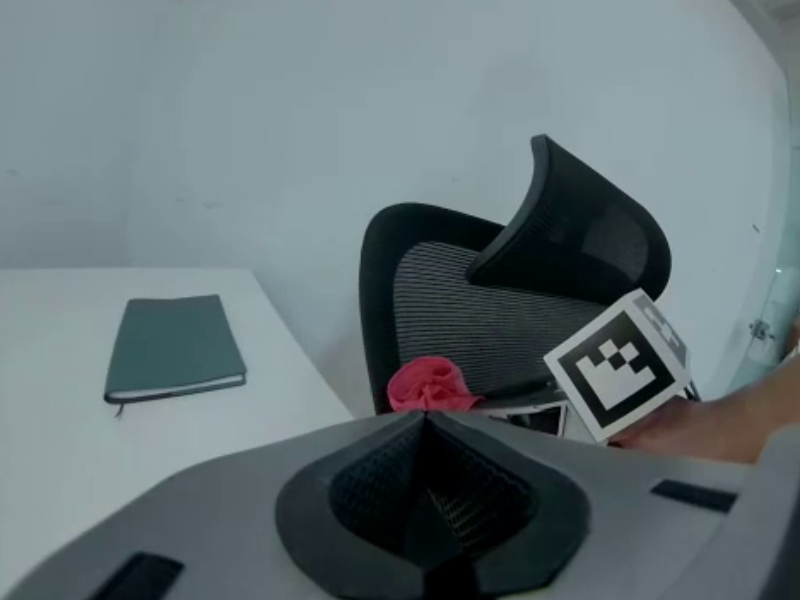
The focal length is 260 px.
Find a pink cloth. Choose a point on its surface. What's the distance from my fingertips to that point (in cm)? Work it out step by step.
Where the fingertips would meet: pixel (440, 402), depth ≈ 11.0 cm
Pink cloth: pixel (429, 383), depth ≈ 23.5 cm
Forward = object depth - fingertip depth = 23.5 - 11.0 = 12.5 cm
Right of the fingertips ≈ -0.2 cm
Down from the fingertips ≈ 4.2 cm
Distance = sqrt(forward^2 + right^2 + down^2) = sqrt(12.5^2 + (-0.2)^2 + 4.2^2) = 13.2 cm
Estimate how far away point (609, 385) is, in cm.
12.3
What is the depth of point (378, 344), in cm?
23.0
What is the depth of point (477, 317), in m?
0.288
